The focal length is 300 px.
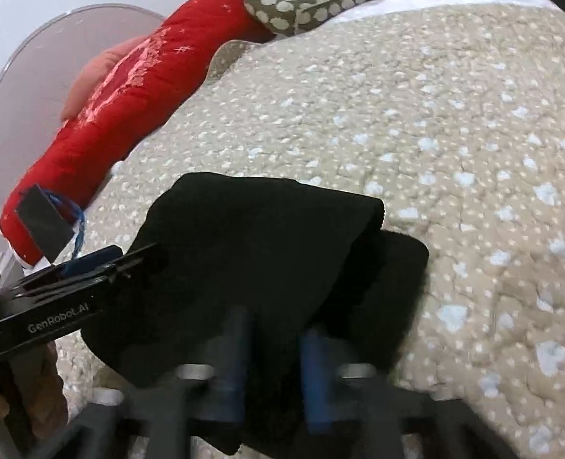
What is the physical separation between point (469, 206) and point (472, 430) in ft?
0.481

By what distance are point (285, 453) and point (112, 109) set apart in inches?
26.05

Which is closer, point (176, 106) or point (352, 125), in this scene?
point (352, 125)

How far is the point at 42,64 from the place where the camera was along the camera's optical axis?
0.911 m

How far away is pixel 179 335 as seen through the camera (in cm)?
14.5

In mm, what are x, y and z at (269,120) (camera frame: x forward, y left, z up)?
(341, 14, 131)

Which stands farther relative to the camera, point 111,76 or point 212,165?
point 111,76

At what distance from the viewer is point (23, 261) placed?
440 mm

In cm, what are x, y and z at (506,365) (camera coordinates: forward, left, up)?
(10.1, -10.8, -6.3)

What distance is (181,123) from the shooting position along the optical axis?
0.500m

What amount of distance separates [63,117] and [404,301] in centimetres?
140.9

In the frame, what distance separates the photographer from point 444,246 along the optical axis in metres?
0.155

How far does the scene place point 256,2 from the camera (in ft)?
1.863

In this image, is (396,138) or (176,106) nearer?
(396,138)

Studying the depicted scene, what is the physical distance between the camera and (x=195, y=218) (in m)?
0.180

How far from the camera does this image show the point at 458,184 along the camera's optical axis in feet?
0.567

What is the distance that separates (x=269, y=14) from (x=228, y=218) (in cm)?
63.9

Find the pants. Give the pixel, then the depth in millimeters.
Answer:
(266, 263), 145 millimeters
